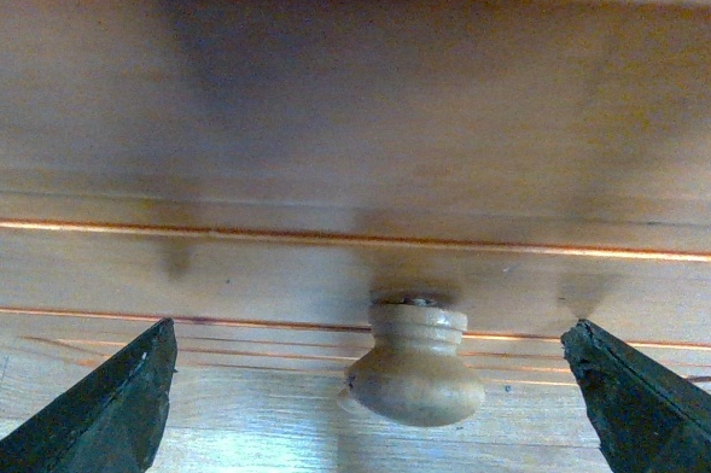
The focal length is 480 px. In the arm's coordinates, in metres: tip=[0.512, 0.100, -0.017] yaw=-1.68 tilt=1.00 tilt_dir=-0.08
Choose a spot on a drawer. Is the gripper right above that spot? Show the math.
Drawer: at (301, 107)
Spot straight below the gripper: (363, 329)
Offset right in the picture ~ -0.007 m
Offset up in the picture ~ 0.001 m
Picture right, in the arm's axes = (cos(yaw), sin(yaw)) = (cos(-1.68), sin(-1.68)) = (-0.109, -0.994)
Picture up, in the arm's axes = (-sin(yaw), cos(yaw)) = (0.994, -0.109)
Move = offset right * picture right + offset up * picture up = -0.007 * (-0.109, -0.994) + 0.001 * (0.994, -0.109) = (0.002, 0.007) m
Target = tip + move = (0.512, 0.100) + (0.002, 0.007) = (0.514, 0.107) m
Distance to move = sqrt(0.002**2 + 0.007**2) = 0.007 m
Lined up (within 0.02 m)? 0.007 < 0.02, so yes
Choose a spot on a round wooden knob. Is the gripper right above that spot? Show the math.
Round wooden knob: at (415, 363)
Spot straight below the gripper: (363, 329)
Offset right in the picture ~ 0.008 m
Offset up in the picture ~ -0.010 m
Picture right, in the arm's axes = (cos(yaw), sin(yaw)) = (cos(-1.68), sin(-1.68)) = (-0.109, -0.994)
Picture up, in the arm's axes = (-sin(yaw), cos(yaw)) = (0.994, -0.109)
Move = offset right * picture right + offset up * picture up = 0.008 * (-0.109, -0.994) + (-0.010) * (0.994, -0.109) = (-0.011, -0.007) m
Target = tip + move = (0.512, 0.100) + (-0.011, -0.007) = (0.501, 0.093) m
Distance to move = sqrt((-0.011)**2 + (-0.007)**2) = 0.013 m
Lined up (within 0.02 m)? 0.013 < 0.02, so yes
